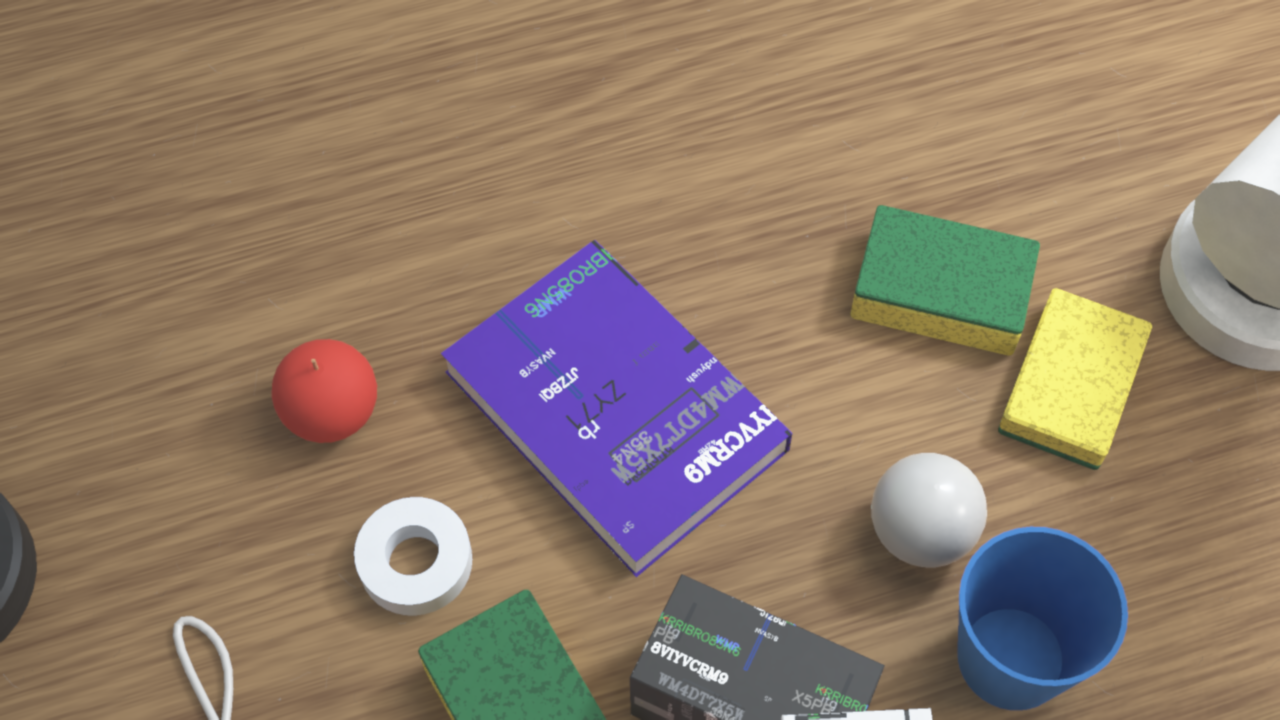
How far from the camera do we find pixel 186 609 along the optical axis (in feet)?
3.309

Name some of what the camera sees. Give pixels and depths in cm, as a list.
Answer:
- box (742, 664): 91.7 cm
- cup (1037, 616): 99.8 cm

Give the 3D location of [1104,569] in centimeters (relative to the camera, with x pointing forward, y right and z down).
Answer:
(92.4, 25.1, 11.3)

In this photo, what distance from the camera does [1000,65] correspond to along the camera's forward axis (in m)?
1.193

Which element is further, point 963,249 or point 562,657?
point 963,249

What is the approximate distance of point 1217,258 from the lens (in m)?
1.032

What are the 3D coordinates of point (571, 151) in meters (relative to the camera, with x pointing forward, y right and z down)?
(1.160, -0.046, -0.141)

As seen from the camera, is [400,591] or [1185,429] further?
[1185,429]

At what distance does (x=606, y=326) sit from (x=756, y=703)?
0.272 m

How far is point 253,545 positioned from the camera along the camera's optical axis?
1027 mm

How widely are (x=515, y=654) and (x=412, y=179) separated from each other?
355 millimetres

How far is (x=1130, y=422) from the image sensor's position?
3.487ft

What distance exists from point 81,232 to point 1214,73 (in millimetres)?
780

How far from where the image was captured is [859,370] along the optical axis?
108.1cm

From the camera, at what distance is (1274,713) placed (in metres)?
0.976

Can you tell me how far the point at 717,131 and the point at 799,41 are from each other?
0.097 m

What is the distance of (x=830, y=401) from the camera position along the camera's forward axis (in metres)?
1.071

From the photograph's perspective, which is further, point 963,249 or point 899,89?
point 899,89
